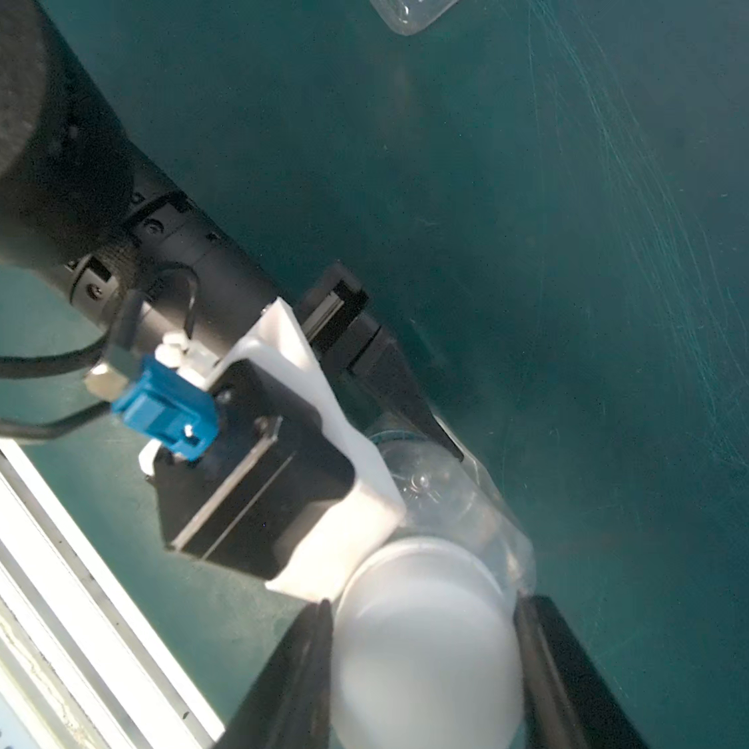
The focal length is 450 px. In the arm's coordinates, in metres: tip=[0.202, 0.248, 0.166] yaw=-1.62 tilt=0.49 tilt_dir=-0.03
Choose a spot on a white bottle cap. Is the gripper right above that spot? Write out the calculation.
White bottle cap: at (423, 664)
Going straight down, the gripper lands at: (412, 630)
Error right in the image ≈ 0.003 m
Error up in the image ≈ -0.004 m
Image right, in the arm's axes = (cos(yaw), sin(yaw)) = (cos(-1.62), sin(-1.62)) = (-0.049, -0.999)
Image up, in the arm's axes = (-sin(yaw), cos(yaw)) = (0.999, -0.049)
Move = error right × image right + error up × image up = 0.003 × (-0.049, -0.999) + (-0.004) × (0.999, -0.049) = (-0.004, -0.003) m
Goal = tip + move = (0.202, 0.248) + (-0.004, -0.003) = (0.198, 0.245) m
Length of the move = √((-0.004)² + (-0.003)²) = 0.005 m
Lined up (within 0.02 m)? 0.005 < 0.02, so yes
